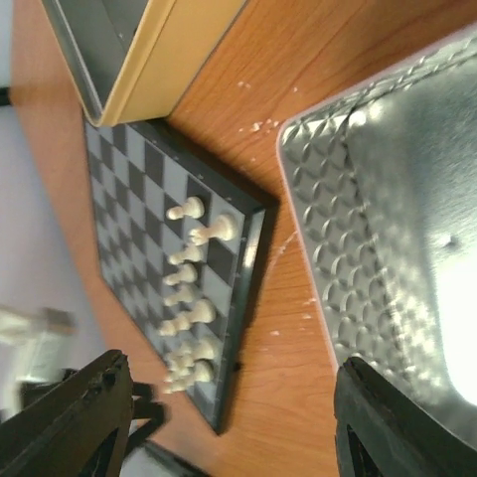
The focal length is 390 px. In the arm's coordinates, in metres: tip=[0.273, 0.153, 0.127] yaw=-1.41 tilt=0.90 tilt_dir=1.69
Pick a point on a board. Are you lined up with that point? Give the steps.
Board: at (145, 168)
Going straight down, the gripper lands at: (456, 237)
Gap right in the picture ≈ -0.247 m
Gap up in the picture ≈ -0.021 m, after correcting for the viewing angle (in raw pixels, the point is above the landing spot)
Picture right, in the arm's axes = (cos(yaw), sin(yaw)) = (cos(-1.41), sin(-1.41)) = (0.160, -0.987)
Picture up, in the arm's axes = (-sin(yaw), cos(yaw)) = (0.987, 0.160)
Move = gap right × picture right + gap up × picture up = -0.247 × (0.160, -0.987) + (-0.021) × (0.987, 0.160) = (-0.060, 0.240) m
New position = tip + move = (0.273, 0.153) + (-0.060, 0.240) = (0.213, 0.393) m
Distance to move = √((-0.060)² + 0.240²) = 0.247 m
Lined up (within 0.02 m)? 0.247 ≥ 0.02, so no
